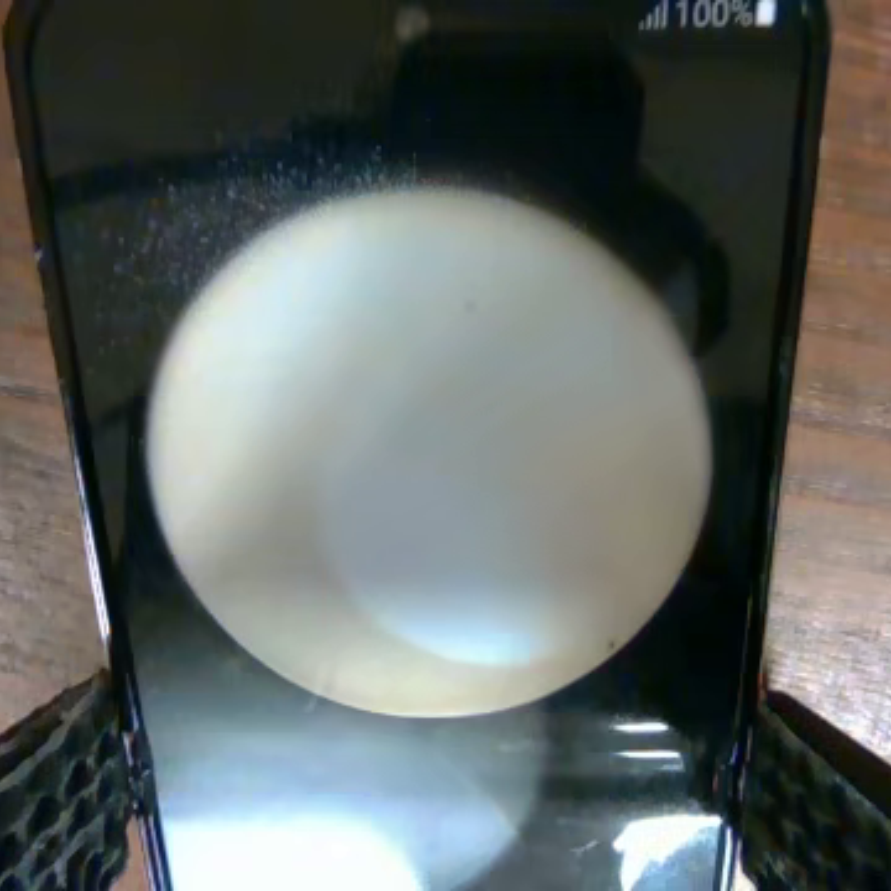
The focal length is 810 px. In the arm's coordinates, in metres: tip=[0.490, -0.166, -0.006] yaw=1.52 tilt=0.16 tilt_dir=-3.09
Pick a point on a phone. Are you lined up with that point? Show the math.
Phone: at (216, 112)
Going straight down, the gripper lands at: (445, 730)
Gap right in the image ≈ -0.023 m
Gap up in the image ≈ 0.068 m
Image right, in the arm's axes = (cos(yaw), sin(yaw)) = (cos(1.52), sin(1.52)) = (0.051, 0.999)
Image up, in the arm's axes = (-sin(yaw), cos(yaw)) = (-0.999, 0.051)
Move = gap right * image right + gap up * image up = -0.023 * (0.051, 0.999) + 0.068 * (-0.999, 0.051) = (-0.069, -0.020) m
Goal = tip + move = (0.490, -0.166) + (-0.069, -0.020) = (0.421, -0.186) m
Length of the move = sqrt((-0.069)^2 + (-0.020)^2) = 0.072 m
Lined up (within 0.02 m)? 0.072 >= 0.02, so no
